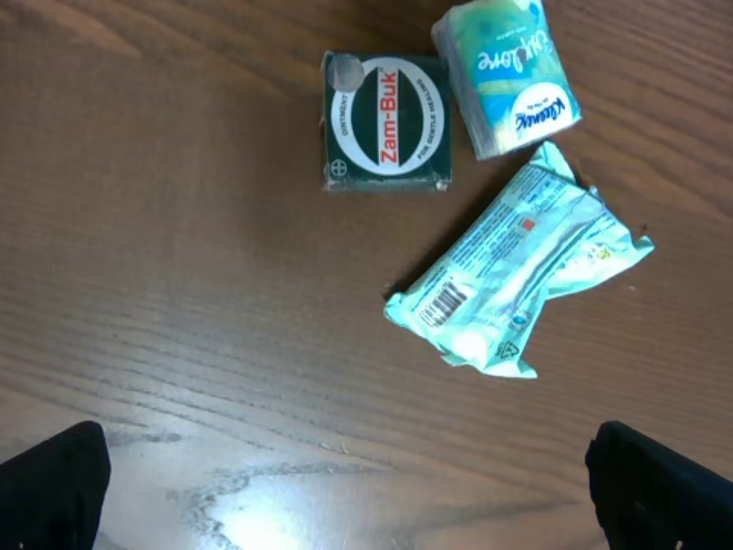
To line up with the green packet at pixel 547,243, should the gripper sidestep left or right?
right
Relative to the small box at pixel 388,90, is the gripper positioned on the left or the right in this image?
left
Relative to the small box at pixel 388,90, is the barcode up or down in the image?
down
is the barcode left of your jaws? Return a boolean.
false
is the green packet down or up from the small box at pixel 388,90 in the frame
down
